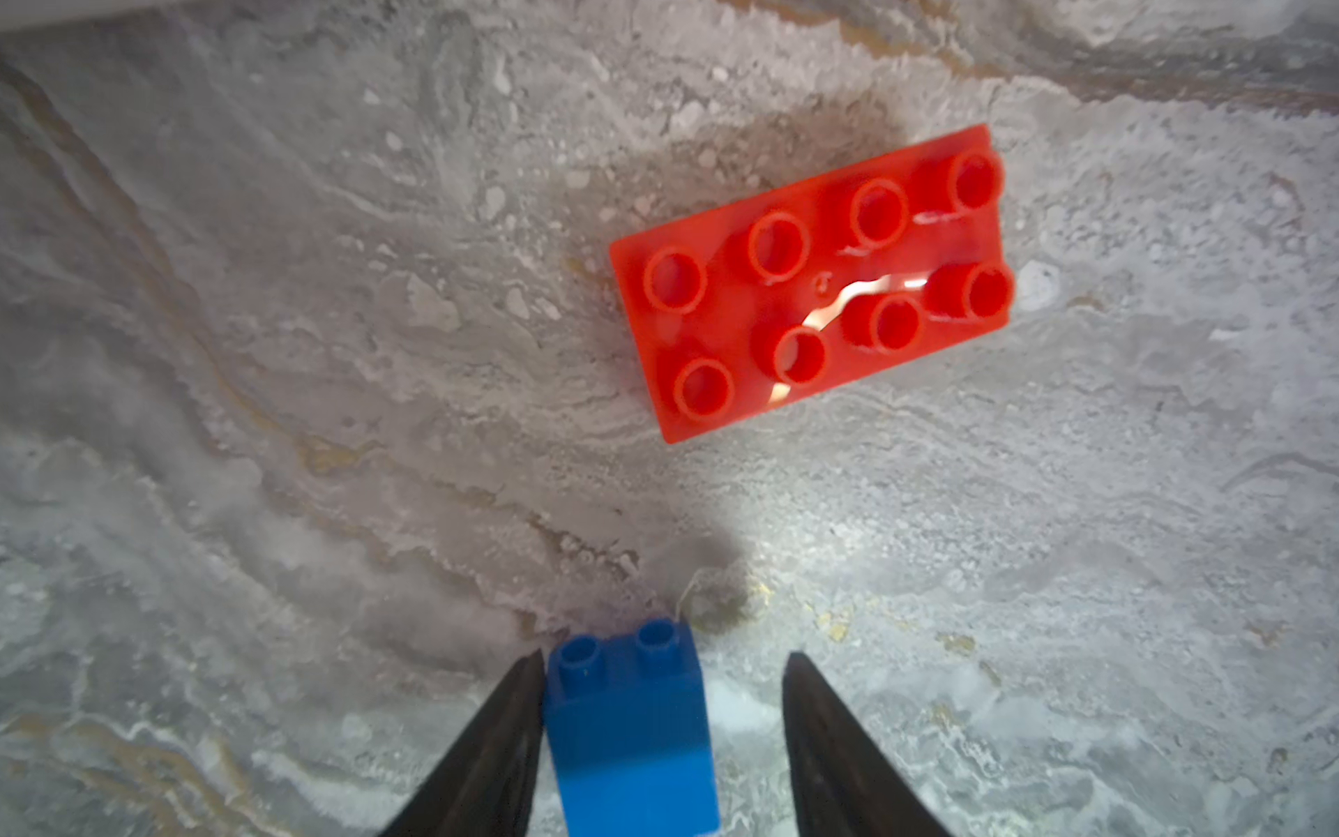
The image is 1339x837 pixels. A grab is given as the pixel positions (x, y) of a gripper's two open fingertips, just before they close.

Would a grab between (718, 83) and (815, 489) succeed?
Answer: Yes

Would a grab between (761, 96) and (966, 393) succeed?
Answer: Yes

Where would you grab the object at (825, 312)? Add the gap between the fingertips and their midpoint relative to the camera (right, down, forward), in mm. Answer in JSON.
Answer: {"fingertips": [[769, 128], [838, 432]], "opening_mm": 57, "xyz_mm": [28, -22, 93]}

